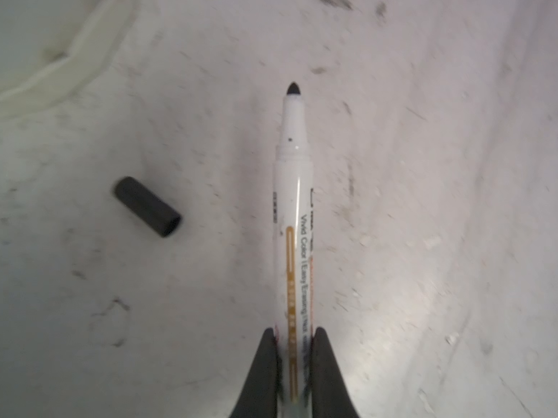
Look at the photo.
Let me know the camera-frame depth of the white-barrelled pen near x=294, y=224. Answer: Looks like 7.7 cm.
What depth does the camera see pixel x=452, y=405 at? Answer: Close to 11.8 cm.
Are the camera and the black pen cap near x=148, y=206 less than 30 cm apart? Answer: yes
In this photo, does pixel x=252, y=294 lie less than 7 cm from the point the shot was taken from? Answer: no
